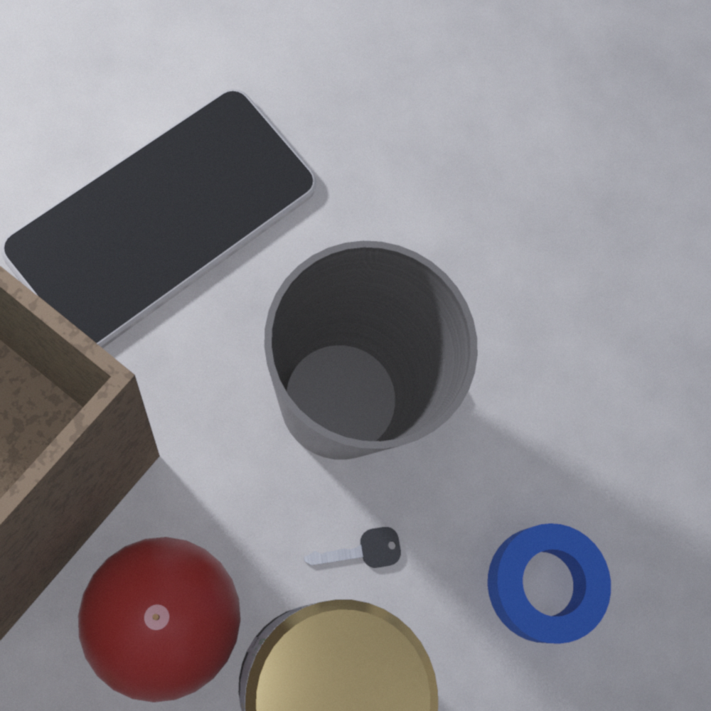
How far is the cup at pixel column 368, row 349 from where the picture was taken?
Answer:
52.7 centimeters
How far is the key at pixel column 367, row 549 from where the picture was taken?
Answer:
50.7 centimeters
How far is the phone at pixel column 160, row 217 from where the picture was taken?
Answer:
53.1 centimeters
